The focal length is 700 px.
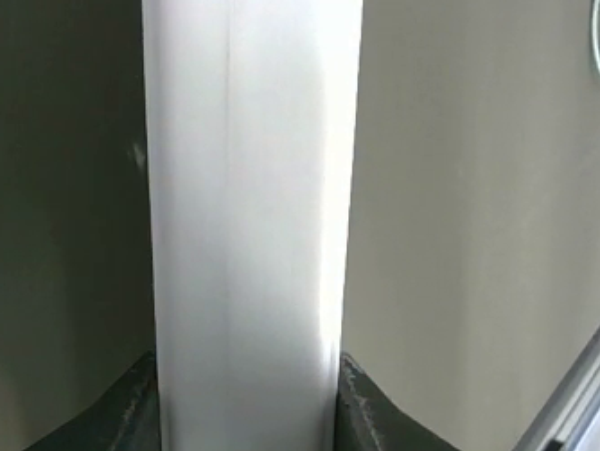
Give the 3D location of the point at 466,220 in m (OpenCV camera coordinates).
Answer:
(0.076, -0.002, 0.332)

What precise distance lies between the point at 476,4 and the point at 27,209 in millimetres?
213

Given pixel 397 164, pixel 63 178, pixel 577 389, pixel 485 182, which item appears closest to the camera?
pixel 63 178

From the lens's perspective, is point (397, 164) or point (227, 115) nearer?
point (227, 115)

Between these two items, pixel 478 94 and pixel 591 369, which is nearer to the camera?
pixel 478 94

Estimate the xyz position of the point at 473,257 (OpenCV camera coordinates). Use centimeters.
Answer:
(8.4, 1.6, 34.9)

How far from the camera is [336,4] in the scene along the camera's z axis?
98 millimetres

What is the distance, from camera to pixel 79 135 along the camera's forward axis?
0.150m

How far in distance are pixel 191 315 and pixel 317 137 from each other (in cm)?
3.3

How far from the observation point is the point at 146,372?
12.7cm

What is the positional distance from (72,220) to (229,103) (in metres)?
0.068

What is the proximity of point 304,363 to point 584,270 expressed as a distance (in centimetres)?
47.4

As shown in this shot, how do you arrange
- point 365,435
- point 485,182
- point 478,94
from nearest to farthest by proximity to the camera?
1. point 365,435
2. point 478,94
3. point 485,182

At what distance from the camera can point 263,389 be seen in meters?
0.111

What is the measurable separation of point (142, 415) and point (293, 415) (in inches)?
0.97

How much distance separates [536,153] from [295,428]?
1.018ft

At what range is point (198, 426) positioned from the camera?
112mm

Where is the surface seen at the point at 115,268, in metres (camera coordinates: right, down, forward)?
(-0.044, 0.010, 0.165)

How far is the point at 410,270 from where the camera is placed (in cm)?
29.5

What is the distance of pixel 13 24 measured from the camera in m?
0.133

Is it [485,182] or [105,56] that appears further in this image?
[485,182]

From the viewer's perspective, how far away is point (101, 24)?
5.86 inches

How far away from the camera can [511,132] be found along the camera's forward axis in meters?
0.352
